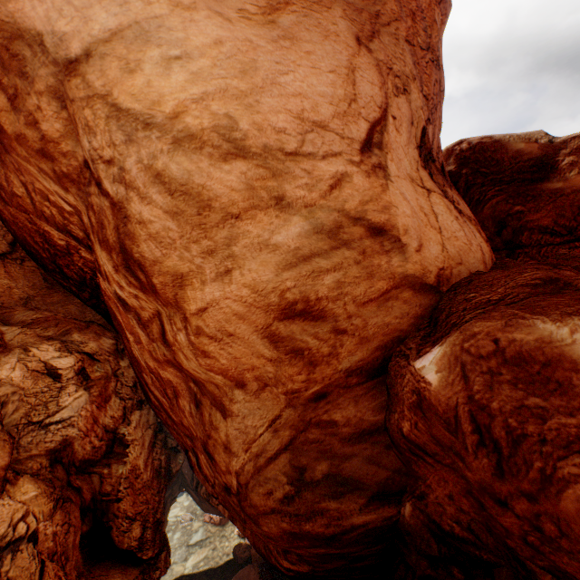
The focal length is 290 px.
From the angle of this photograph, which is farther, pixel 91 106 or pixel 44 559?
pixel 44 559

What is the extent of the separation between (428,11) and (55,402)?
760 inches

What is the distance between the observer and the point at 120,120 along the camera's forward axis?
6.50 m

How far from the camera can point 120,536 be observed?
10.2 m

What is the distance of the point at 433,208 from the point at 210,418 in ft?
29.8

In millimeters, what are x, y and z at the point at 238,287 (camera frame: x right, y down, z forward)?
(-1193, -53, 6758)

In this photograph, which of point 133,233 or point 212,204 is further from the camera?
point 133,233

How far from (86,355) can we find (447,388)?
1252 centimetres

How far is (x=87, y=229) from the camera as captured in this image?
9750 mm

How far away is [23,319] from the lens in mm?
11703

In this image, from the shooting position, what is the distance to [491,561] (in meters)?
6.91

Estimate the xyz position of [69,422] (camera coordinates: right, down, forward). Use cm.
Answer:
(-743, 447, 976)

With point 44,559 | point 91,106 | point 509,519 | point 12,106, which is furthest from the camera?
point 12,106

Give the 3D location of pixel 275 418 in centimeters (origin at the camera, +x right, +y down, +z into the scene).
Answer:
(-39, 358, 809)

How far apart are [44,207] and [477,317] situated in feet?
47.3

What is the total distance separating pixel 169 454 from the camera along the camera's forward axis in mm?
14000

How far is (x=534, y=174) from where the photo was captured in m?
18.2

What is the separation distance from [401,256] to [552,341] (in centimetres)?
345

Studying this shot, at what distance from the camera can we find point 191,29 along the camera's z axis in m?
6.49

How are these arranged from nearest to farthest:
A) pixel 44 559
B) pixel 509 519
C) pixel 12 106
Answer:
pixel 509 519, pixel 44 559, pixel 12 106

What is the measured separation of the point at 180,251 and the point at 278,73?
4.81 m

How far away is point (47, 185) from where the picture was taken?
962 centimetres
